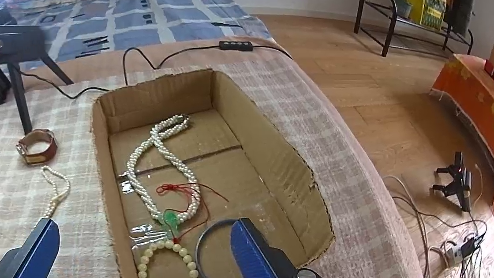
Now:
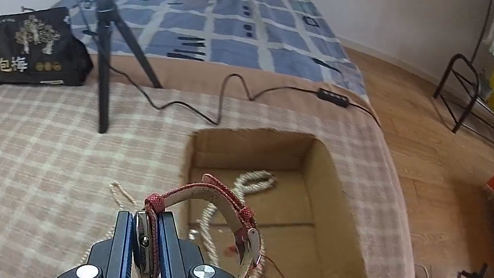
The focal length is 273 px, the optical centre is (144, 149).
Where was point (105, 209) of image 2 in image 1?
[40, 191]
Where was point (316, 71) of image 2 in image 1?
[217, 31]
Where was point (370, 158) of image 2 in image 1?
[285, 81]
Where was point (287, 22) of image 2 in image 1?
[185, 2]
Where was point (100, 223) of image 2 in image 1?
[38, 204]
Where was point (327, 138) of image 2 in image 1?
[236, 76]
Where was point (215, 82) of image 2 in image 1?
[119, 64]
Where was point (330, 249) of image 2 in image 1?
[263, 159]
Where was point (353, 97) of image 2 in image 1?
[256, 40]
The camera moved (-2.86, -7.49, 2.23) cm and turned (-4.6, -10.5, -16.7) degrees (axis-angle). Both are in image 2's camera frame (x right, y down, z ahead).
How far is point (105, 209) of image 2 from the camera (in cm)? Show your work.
Same point in image 1: (40, 191)
Lens distortion: too large to triangulate
Depth ≈ 31.3 cm
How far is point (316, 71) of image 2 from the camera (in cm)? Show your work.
Same point in image 1: (217, 31)
Lens distortion: too large to triangulate
Depth ≈ 50.5 cm
